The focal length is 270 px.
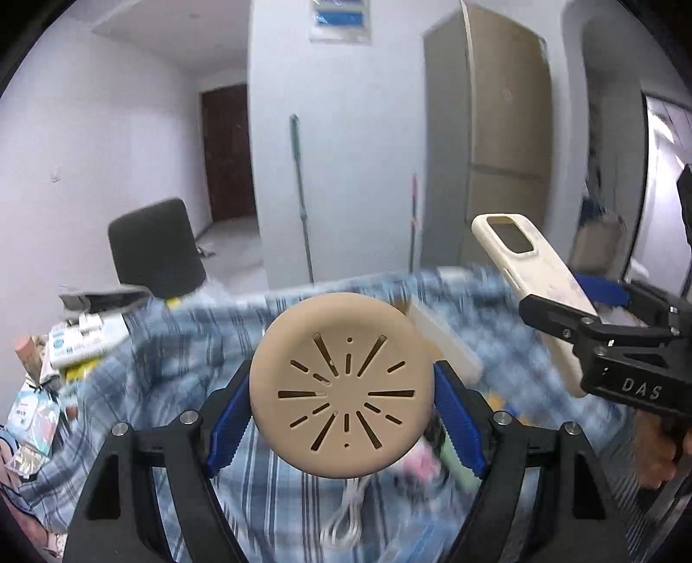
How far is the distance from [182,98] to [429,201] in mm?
3337

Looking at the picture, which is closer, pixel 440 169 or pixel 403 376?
pixel 403 376

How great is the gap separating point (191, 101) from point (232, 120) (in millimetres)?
737

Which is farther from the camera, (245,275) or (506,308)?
(245,275)

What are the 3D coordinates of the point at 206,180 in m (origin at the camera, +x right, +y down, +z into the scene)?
(-2.132, -1.709, 3.398)

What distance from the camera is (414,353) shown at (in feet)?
0.34

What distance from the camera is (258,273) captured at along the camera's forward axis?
2341 mm

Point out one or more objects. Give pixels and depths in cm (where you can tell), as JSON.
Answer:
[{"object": "phone case", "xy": [541, 282], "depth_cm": 14.3}, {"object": "tall cabinet", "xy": [498, 130], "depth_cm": 82.5}, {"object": "blue plaid cloth", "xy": [182, 364], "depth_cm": 30.4}, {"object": "mop", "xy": [296, 138], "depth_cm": 118.1}, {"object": "dark chair", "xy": [156, 247], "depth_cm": 82.0}, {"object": "white cable", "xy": [346, 516]}]

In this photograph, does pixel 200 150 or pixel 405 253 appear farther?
pixel 200 150

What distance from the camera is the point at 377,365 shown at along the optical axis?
4.00 inches

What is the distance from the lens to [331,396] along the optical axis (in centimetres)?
9.7

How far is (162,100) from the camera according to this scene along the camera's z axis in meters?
1.80

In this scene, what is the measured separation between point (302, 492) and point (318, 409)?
188mm

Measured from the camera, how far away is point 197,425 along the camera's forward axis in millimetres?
68

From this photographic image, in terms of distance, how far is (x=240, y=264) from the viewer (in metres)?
2.52

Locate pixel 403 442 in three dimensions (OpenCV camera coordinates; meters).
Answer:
(0.023, 0.061, 0.094)

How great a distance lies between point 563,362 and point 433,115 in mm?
1422

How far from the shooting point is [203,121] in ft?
9.63
